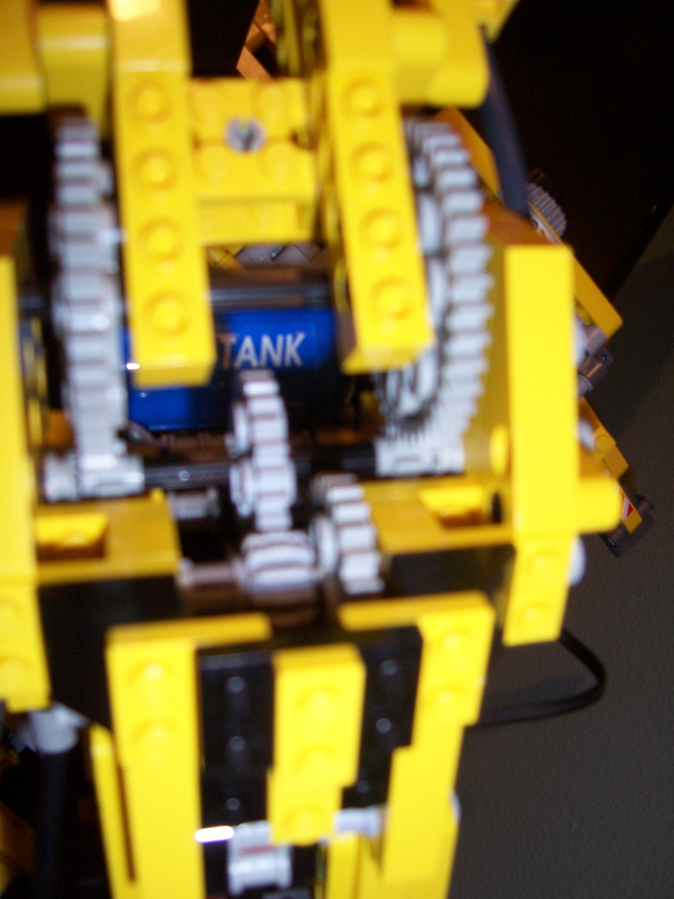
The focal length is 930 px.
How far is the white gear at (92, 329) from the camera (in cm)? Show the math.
Endpoints: (85, 113), (83, 499)
Physical span ≈ 4.7 cm
Span in the image = sqrt((85 - 83)^2 + (499 - 113)^2) = 386 px
Distance = focal length * physical span / span in the image = 930 * 4.7 / 386 = 11.3 cm
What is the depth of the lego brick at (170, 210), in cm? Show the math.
Endpoints: (144, 72), (176, 385)
Physical span ≈ 3.5 cm
Span in the image = sqrt((176 - 144)^2 + (385 - 72)^2) = 315 px
Distance = focal length * physical span / span in the image = 930 * 3.5 / 315 = 10.3 cm
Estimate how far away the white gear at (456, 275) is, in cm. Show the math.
Endpoints: (450, 128), (409, 475)
Physical span ≈ 4.6 cm
Span in the image = sqrt((450 - 409)^2 + (475 - 128)^2) = 349 px
Distance = focal length * physical span / span in the image = 930 * 4.6 / 349 = 12.3 cm
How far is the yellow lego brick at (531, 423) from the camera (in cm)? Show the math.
Endpoints: (528, 223), (547, 640)
Physical span ≈ 5.5 cm
Span in the image = sqrt((547 - 528)^2 + (640 - 223)^2) = 417 px
Distance = focal length * physical span / span in the image = 930 * 5.5 / 417 = 12.3 cm
